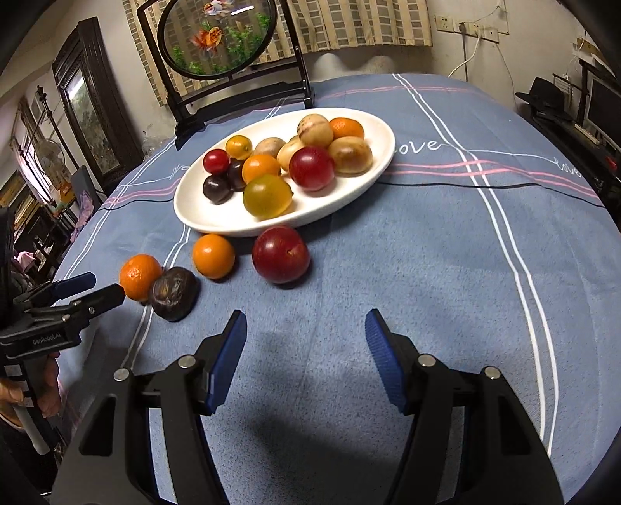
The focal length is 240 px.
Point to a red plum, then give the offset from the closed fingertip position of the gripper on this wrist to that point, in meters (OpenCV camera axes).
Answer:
[280, 255], offset (-0.018, -0.036, 0.020)

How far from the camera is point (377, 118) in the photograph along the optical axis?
0.794ft

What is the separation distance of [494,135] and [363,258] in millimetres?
281

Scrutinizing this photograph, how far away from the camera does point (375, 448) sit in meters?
0.088

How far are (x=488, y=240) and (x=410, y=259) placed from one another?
70 mm

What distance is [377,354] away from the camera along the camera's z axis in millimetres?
98

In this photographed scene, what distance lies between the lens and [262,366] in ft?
0.434

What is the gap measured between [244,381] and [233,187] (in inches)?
7.88

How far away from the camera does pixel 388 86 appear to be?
15.98 inches

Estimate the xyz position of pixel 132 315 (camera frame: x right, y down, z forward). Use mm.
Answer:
(-174, 61, 184)

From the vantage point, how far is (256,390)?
0.402 feet

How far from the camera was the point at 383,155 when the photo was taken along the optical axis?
20.4cm

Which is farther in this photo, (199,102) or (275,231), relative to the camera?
(199,102)

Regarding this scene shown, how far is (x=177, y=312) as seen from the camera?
0.161m

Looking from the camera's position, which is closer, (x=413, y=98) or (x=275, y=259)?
(x=275, y=259)

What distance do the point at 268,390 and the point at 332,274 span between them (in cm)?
8.6

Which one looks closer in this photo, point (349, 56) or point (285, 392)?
point (285, 392)

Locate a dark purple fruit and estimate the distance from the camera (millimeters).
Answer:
(174, 293), 161 millimeters

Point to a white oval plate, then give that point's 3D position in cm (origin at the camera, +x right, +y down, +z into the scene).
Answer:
(194, 210), at (-12.3, -4.7, 23.7)

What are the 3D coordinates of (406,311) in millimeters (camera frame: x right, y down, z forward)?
(59, 35, 131)
